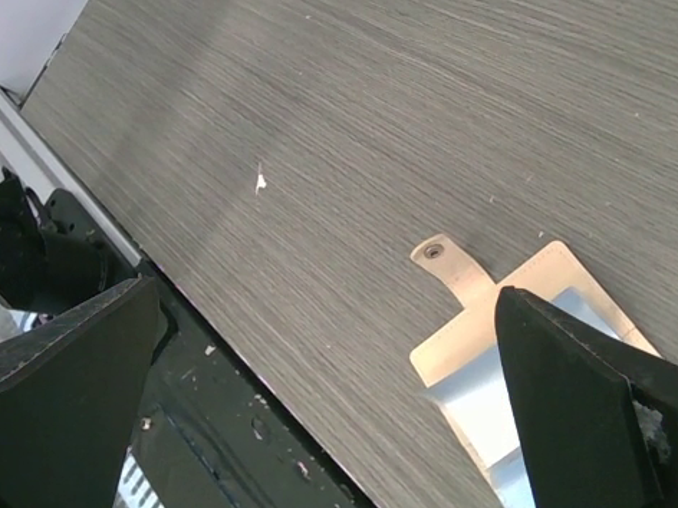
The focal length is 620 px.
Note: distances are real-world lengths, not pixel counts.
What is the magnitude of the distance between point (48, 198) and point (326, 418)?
332 millimetres

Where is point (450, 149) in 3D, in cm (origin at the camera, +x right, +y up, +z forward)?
(6.6, 6.2, 36.7)

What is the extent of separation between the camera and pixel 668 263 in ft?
0.97

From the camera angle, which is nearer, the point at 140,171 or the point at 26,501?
the point at 26,501

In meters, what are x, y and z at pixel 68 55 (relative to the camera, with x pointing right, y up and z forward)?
(-0.265, 0.194, 0.594)

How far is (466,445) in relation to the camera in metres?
0.32

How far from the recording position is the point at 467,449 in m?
0.32

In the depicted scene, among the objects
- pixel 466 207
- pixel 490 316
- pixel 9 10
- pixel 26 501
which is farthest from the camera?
pixel 9 10

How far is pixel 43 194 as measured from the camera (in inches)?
22.06

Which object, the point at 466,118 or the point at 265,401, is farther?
the point at 265,401

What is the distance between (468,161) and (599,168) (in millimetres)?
72

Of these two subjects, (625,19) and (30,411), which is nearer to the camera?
(30,411)

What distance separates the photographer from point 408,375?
0.35m

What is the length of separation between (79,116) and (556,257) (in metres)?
0.45

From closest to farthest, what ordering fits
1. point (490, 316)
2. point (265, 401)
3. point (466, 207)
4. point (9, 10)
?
1. point (490, 316)
2. point (466, 207)
3. point (265, 401)
4. point (9, 10)

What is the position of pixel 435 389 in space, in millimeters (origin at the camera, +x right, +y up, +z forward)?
(48, -67, 311)

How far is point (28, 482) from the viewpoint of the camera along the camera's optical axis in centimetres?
9.1

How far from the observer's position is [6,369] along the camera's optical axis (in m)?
0.09

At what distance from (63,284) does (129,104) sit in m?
0.18

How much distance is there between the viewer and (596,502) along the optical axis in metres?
0.10

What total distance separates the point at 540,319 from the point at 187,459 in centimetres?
34.6

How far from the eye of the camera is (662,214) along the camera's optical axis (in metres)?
0.30

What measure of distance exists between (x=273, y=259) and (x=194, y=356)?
0.09m
